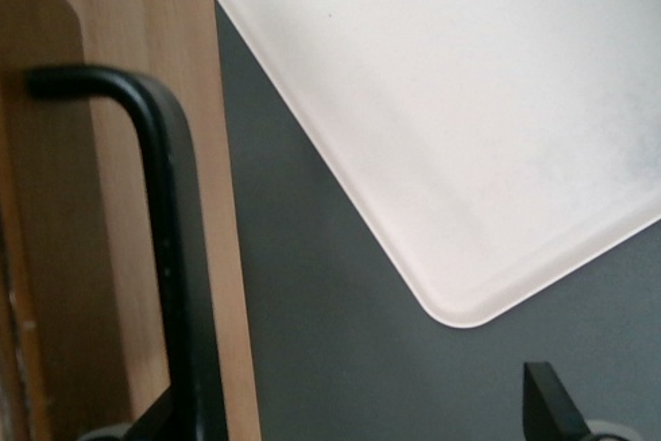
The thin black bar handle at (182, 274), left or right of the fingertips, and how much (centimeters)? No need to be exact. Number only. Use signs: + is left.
4
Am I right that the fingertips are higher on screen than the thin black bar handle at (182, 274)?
no
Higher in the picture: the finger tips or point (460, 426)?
the finger tips
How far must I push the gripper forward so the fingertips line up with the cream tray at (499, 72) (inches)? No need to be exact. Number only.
9
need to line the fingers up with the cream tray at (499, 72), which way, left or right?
right
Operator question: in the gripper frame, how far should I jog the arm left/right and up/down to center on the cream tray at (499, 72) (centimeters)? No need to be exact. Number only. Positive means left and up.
(-8, 11)
